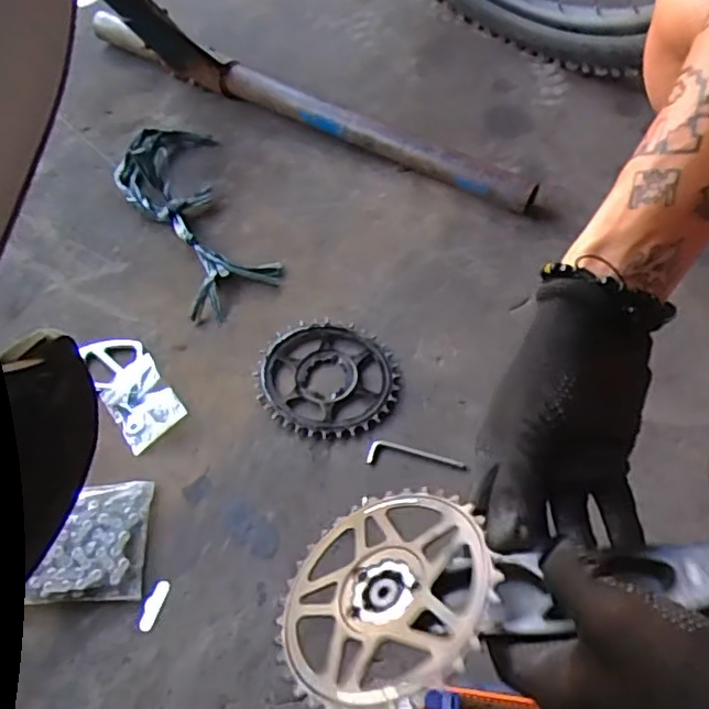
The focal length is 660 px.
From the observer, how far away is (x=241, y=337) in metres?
0.661

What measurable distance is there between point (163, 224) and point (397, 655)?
55.8 cm

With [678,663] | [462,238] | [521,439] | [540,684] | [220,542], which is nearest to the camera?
[678,663]

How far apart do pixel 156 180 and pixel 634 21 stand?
1.871 ft

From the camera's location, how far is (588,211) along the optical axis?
0.751 metres

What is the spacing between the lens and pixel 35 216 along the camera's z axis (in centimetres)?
75.8

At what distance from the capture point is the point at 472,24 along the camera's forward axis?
3.139 ft

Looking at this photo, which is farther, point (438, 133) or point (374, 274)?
point (438, 133)

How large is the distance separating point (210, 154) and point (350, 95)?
0.199m

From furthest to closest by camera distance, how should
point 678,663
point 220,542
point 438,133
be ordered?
point 438,133 > point 220,542 > point 678,663

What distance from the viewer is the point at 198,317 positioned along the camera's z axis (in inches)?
26.34

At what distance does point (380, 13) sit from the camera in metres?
0.964

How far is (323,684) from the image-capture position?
1.133 feet

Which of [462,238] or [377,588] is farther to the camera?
[462,238]

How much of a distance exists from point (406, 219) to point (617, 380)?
1.438ft

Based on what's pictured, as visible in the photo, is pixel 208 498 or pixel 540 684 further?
pixel 208 498

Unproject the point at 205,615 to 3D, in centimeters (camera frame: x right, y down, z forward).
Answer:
(-11.6, 20.3, 51.4)

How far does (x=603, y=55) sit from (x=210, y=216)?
522 millimetres

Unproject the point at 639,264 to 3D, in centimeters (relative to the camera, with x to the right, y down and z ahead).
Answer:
(14.3, -4.5, 33.4)

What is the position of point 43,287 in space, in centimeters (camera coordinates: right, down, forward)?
(-32.7, -7.0, 69.8)

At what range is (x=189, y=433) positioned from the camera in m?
0.594

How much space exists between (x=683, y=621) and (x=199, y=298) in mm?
535

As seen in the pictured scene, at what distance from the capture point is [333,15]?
0.976 m
